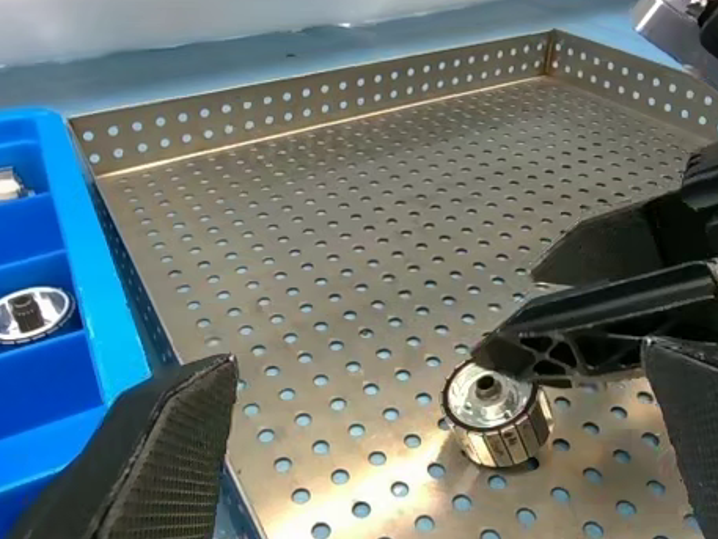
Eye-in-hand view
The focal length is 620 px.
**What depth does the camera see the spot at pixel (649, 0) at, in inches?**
Approx. 6 in.

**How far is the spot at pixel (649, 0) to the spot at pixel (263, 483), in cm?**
Approx. 19 cm.

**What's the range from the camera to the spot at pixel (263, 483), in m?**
Approx. 0.21 m.

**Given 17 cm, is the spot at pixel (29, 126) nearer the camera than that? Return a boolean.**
False

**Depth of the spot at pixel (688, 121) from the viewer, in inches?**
Approx. 17 in.

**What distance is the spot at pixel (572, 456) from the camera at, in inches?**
Approx. 9 in.

